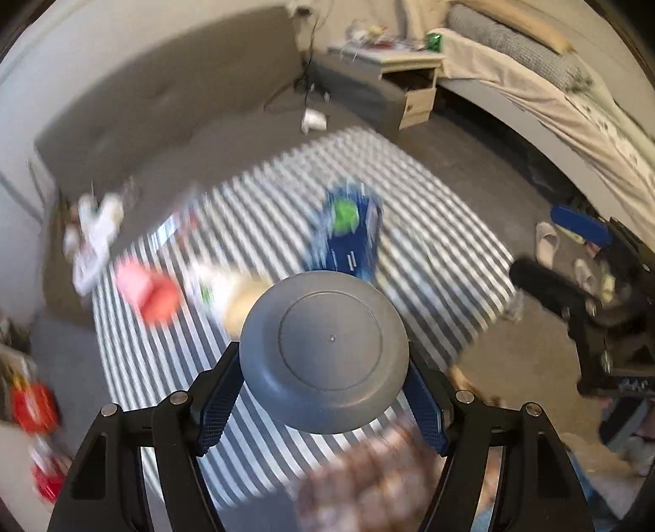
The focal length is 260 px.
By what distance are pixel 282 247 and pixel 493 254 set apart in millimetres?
287

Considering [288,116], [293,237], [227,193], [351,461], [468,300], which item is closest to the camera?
[351,461]

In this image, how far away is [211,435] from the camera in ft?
0.215

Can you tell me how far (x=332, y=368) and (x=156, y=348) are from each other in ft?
0.982

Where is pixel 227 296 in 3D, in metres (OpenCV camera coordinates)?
(-0.093, 0.027, 0.226)

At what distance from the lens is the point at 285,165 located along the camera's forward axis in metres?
0.399

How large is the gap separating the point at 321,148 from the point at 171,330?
1.210 feet

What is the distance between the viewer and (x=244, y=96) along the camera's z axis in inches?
33.54

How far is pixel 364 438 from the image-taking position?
0.708ft

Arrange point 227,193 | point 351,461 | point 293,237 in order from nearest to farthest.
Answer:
point 351,461 → point 293,237 → point 227,193

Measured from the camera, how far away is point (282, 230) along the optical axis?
1.110ft

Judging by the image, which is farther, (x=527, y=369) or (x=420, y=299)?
(x=527, y=369)

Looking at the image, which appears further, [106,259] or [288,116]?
[288,116]

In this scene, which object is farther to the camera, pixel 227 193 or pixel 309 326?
pixel 227 193

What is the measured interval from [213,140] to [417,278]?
0.885 m

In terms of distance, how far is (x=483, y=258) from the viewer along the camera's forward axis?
0.304 meters

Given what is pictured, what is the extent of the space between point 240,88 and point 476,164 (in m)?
1.187

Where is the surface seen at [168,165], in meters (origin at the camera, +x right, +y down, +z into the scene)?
(-0.584, -0.381, 0.775)

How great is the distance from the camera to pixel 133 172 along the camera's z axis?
0.780m

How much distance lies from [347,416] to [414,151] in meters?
1.338

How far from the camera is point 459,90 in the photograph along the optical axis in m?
1.035

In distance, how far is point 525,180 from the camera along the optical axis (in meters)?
1.071

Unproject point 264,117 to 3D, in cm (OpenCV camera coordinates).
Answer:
(-23.6, -56.7, 84.8)
